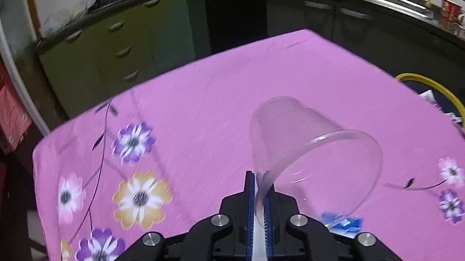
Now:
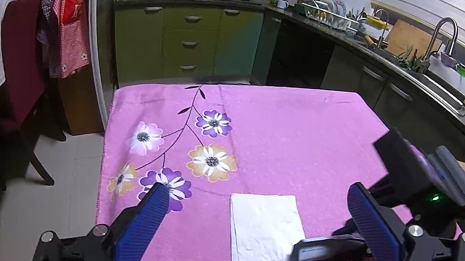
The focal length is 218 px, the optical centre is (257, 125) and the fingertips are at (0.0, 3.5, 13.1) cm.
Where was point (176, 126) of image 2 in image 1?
[94, 166]
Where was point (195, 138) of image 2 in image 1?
[115, 174]
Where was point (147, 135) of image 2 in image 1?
[68, 192]
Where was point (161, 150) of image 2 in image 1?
[85, 207]
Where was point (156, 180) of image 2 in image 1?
[90, 250]
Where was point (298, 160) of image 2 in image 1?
[251, 146]
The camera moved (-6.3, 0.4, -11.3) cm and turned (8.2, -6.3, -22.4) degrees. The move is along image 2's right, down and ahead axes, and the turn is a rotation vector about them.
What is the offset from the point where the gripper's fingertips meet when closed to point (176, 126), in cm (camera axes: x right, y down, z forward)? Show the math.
Match in image 1: (94, 166)
Lens distortion: too large to triangulate
Depth ≈ 35.7 cm
Right of the camera ≈ -13.9 cm
Down from the camera ≈ 0.3 cm
Offset = (right, down, depth) - fingertips = (-13.9, 0.3, 35.7) - (0.0, 3.5, 13.1) = (-13.9, -3.2, 22.6) cm
Is that point where the fingertips would close? no
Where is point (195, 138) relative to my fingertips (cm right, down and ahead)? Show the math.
Match in image 1: (115, 174)
Lens distortion: too large to triangulate
Depth ≈ 34.8 cm
Right of the camera ≈ -10.2 cm
Down from the camera ≈ 2.2 cm
Offset = (right, down, depth) - fingertips = (-10.2, 2.2, 34.8) - (0.0, 3.5, 13.1) = (-10.2, -1.3, 21.7) cm
Is that point where the fingertips would close? no
